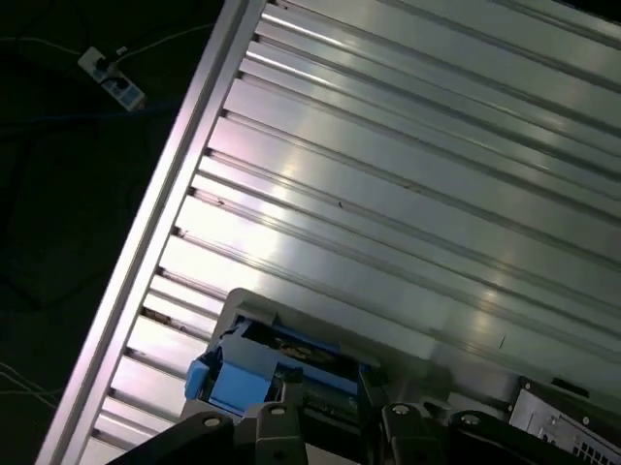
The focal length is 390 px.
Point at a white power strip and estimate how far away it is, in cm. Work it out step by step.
Pixel: (130, 96)
Edges: (84, 54), (142, 107)
Size in pixels = √((142 - 84)² + (107 - 54)²) = 79 px
Real size ≈ 24.5 cm
Distance = focal length × real size / size in pixels = 390 × 24.5 / 79 = 120.9 cm
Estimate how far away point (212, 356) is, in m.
0.209
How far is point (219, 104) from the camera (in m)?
0.361
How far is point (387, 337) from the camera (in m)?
0.352
